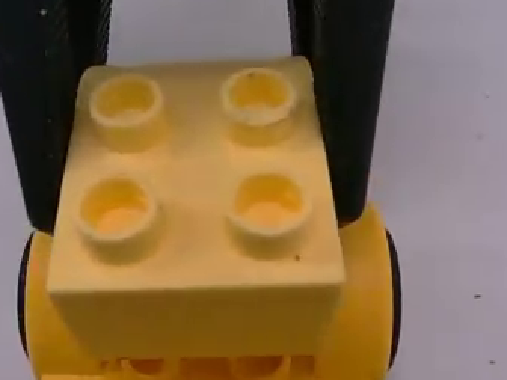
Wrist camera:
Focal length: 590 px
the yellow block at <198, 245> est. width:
3.1 centimetres
